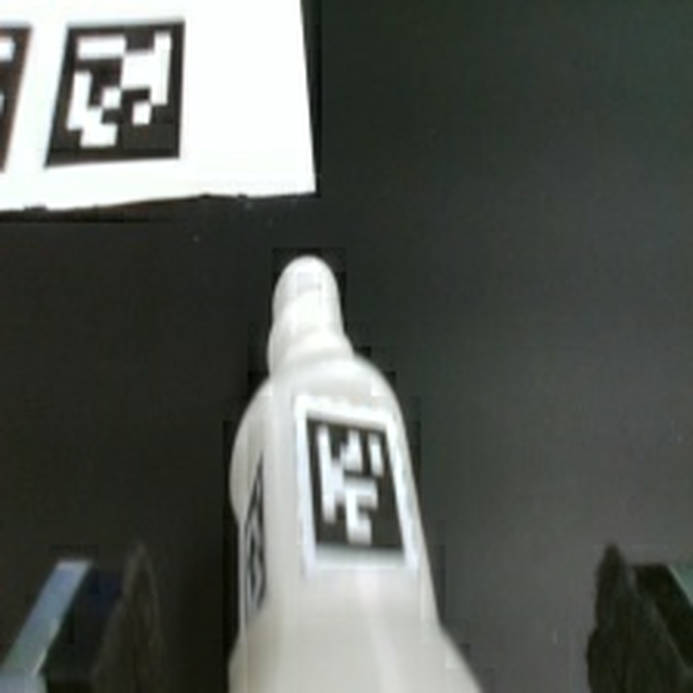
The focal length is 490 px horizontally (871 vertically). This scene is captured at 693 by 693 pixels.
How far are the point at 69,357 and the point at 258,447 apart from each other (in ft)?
0.280

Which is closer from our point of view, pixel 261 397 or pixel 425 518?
pixel 261 397

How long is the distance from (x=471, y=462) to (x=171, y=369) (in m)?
0.098

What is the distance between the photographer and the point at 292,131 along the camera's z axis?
200 millimetres

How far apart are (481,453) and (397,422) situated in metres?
0.051

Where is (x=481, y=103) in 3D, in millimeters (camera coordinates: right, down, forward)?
(57, -59, 215)

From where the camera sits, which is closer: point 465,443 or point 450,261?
point 465,443

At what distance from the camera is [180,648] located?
13.0 cm

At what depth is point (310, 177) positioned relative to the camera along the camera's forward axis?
0.192 meters

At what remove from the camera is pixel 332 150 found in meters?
0.198

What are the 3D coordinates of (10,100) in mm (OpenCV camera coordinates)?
(-134, -53, 192)

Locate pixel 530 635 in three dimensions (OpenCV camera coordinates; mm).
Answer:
(51, 47, 139)

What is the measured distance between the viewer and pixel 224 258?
0.175 meters

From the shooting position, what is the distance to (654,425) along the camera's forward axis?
0.547ft

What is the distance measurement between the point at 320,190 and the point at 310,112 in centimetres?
2.5

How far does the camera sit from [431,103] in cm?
21.3

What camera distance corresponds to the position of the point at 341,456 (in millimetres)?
105

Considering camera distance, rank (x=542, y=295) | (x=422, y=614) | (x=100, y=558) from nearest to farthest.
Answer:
(x=422, y=614)
(x=100, y=558)
(x=542, y=295)

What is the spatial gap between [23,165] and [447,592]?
0.566 feet

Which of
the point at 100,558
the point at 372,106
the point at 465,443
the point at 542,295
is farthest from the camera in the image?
the point at 372,106

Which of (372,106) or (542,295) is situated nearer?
(542,295)

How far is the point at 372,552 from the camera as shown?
0.096 metres

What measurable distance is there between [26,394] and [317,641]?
0.117m
